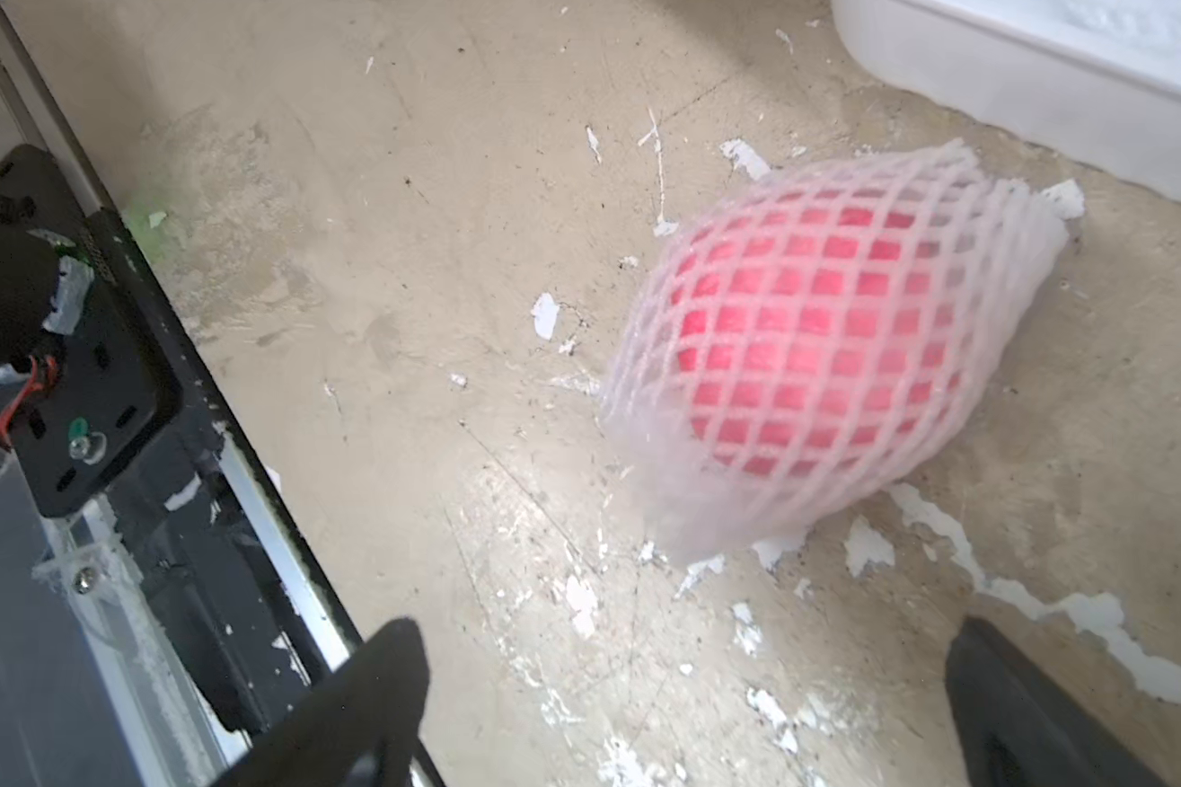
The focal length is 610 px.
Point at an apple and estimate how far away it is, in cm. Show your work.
Position in the image: (812, 340)
Edges: (748, 189), (915, 467)
Apparent size = √((915 - 748)² + (467 - 189)²) = 324 px
Actual size ≈ 7.7 cm
Depth = focal length × actual size / apparent size = 610 × 7.7 / 324 = 14.5 cm
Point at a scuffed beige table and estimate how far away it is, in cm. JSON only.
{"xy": [385, 145], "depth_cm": 28.5}
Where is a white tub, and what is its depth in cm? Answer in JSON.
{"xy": [1129, 145], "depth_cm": 17.8}
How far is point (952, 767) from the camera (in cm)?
17.4
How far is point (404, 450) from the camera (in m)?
0.242
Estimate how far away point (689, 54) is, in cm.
25.9
